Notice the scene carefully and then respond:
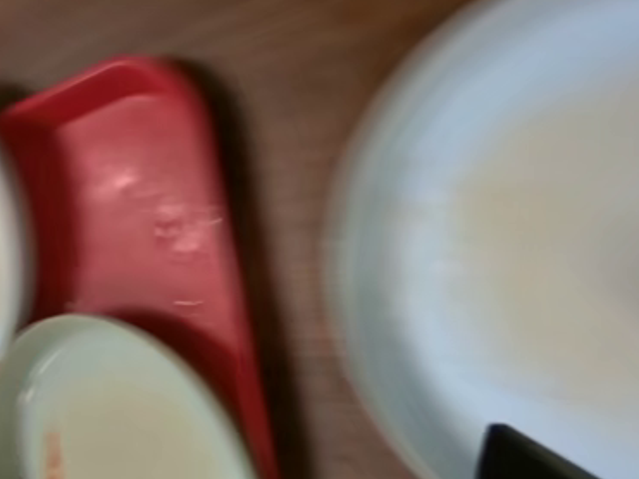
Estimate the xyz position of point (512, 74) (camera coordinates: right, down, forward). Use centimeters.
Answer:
(6.3, -5.4, 19.7)

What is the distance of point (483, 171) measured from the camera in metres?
0.202

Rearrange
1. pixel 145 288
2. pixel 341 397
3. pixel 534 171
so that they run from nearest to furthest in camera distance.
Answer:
pixel 534 171 → pixel 341 397 → pixel 145 288

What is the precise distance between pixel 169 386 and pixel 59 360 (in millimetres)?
73

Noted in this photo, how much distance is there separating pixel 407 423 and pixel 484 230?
0.254 ft

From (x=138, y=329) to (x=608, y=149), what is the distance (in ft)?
0.637

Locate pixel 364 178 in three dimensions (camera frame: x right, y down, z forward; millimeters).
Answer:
(16, -23, 219)

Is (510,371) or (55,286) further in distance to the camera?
(55,286)

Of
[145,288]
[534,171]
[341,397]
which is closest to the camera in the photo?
[534,171]

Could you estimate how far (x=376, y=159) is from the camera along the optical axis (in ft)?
0.710

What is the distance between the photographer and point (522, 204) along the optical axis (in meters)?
0.199

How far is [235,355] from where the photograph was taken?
0.789 ft

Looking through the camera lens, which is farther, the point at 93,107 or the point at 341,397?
the point at 93,107

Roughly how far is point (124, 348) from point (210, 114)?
0.398 ft

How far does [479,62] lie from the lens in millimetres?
200

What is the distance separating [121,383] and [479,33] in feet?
0.716

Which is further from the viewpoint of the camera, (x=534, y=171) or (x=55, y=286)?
(x=55, y=286)

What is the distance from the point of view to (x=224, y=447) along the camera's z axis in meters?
0.246

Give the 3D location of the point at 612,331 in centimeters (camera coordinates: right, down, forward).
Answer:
(9.1, 2.9, 19.1)

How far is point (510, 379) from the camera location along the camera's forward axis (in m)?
0.202

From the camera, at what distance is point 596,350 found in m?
0.193

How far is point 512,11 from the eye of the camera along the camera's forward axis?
196mm

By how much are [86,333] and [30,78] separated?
0.465 feet
